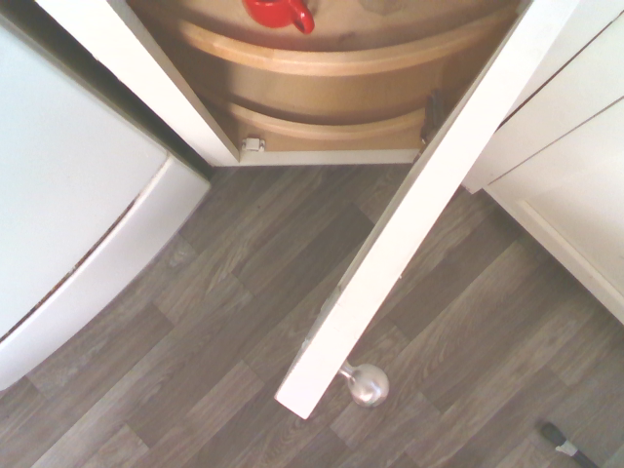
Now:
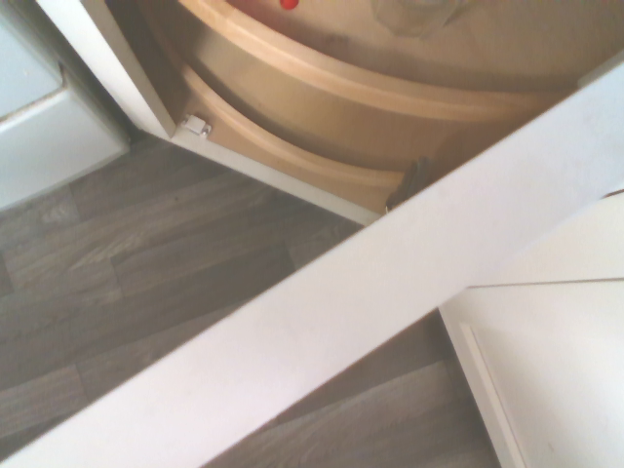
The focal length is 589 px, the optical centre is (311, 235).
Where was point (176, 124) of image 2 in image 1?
[239, 150]
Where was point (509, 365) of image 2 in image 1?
[566, 212]
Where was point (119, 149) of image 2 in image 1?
[207, 187]
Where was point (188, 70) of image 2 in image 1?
[233, 106]
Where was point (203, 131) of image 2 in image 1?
[260, 146]
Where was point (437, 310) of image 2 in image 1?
[494, 201]
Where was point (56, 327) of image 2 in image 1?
[215, 338]
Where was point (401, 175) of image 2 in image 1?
[422, 110]
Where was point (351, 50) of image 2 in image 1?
[359, 39]
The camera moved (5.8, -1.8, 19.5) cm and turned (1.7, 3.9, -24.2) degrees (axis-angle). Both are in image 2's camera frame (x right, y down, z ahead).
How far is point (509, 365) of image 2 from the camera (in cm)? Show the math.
In image 1: (566, 212)
Lens distortion: small
With the camera's turn undone = (566, 212) rotated by (-1.7, -3.9, 24.2) degrees = (505, 325)
Parallax in y = 325 - 365 = -40 px
Pixels from centre = 325 - 235 = 90 px
Depth = (focal length * move down - pixels from centre * move ahead) / parallax = (589 * (-1.8) - 90 * 19.5) / (-40) = (-1060.2 - 1755) / (-40) = -2815.2 / (-40) = 70.4 cm
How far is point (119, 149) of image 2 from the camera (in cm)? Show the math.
In image 1: (207, 187)
Lens distortion: small
With the camera's turn undone = (207, 187) rotated by (-1.7, -3.9, 24.2) degrees = (192, 156)
Parallax in x = 192 - 119 = 73 px
Pixels from centre = 192 - 311 = -119 px
Depth = (focal length * move right - pixels from centre * move ahead) / parallax = (589 * 5.8 - (-119) * 19.5) / 73 = (3416.2 - (-2320.5)) / 73 = 5736.7 / 73 = 78.6 cm
